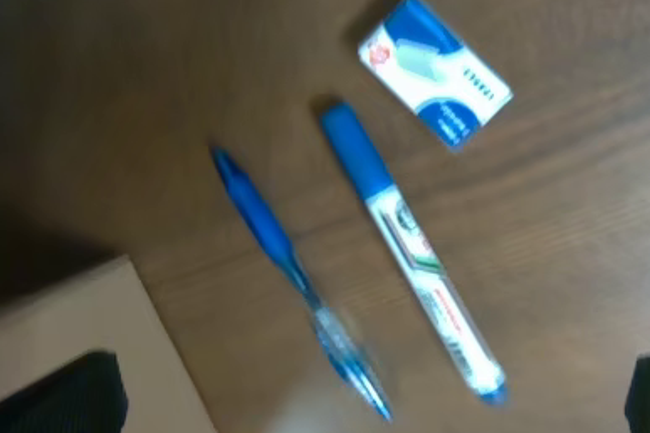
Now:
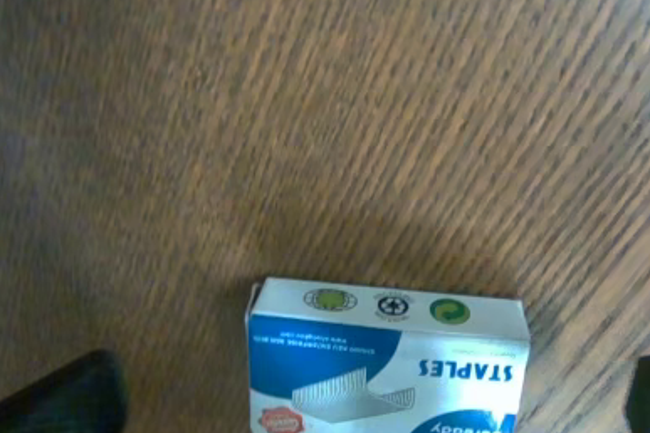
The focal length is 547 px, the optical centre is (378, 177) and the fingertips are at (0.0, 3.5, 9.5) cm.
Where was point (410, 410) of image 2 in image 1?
[440, 86]
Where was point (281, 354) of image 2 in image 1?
[410, 17]
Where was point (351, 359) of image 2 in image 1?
[436, 40]
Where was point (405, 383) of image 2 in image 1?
[449, 69]
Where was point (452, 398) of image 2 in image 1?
[462, 94]
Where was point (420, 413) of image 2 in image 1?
[443, 92]
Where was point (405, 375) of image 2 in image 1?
[452, 65]
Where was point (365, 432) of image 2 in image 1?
[411, 84]
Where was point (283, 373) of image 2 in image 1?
[403, 26]
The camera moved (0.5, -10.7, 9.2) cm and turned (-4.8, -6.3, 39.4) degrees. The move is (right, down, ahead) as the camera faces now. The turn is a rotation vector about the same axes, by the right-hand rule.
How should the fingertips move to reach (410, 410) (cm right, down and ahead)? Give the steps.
Same point in image 1: (440, 86)
Lens distortion: small
Without the rotation = (440, 86) rotated by (4.8, 6.3, -39.4) degrees = (409, 1)
Disparity in y = 1 - 410 = -409 px
Pixels from centre = 1 - 177 = -176 px
Depth = (focal length * move down - pixels from centre * move ahead) / disparity = (547 * (-10.7) - (-176) * 9.2) / (-409) = (-5852.9 - (-1619.2)) / (-409) = -4233.7 / (-409) = 10.4 cm
Right of the camera = (x - centre x) * depth / focal length = (410 - 378) * 10.4 / 547 = 0.6 cm
Down from the camera = (y - centre y) * depth / focal length = (410 - 177) * 10.4 / 547 = 4.4 cm
From the fingertips = (right, down, depth) - fingertips = (0.6, 4.4, 10.4) - (0.0, 3.5, 9.5) = (0.6, 0.9, 0.9) cm
Between the fingers? maybe
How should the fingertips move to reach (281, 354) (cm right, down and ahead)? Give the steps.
Same point in image 1: (410, 17)
Lens distortion: small
Without the rotation = (410, 17) rotated by (4.8, 6.3, -39.4) degrees = (340, -34)
Disparity in y = -34 - 354 = -388 px
Pixels from centre = -34 - 177 = -211 px
Depth = (focal length * move down - pixels from centre * move ahead) / disparity = (547 * (-10.7) - (-211) * 9.2) / (-388) = (-5852.9 - (-1941.2)) / (-388) = -3911.7 / (-388) = 10.1 cm
Right of the camera = (x - centre x) * depth / focal length = (281 - 378) * 10.1 / 547 = -1.8 cm
Down from the camera = (y - centre y) * depth / focal length = (354 - 177) * 10.1 / 547 = 3.3 cm
From the fingertips = (right, down, depth) - fingertips = (-1.8, 3.3, 10.1) - (0.0, 3.5, 9.5) = (-1.8, -0.2, 0.6) cm
Between the fingers? maybe
